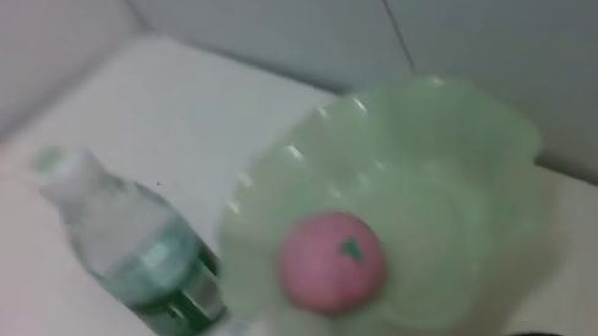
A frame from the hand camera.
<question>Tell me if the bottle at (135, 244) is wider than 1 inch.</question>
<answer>Yes</answer>
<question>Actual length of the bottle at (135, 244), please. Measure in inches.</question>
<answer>5.9</answer>
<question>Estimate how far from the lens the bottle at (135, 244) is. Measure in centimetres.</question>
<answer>41.7</answer>
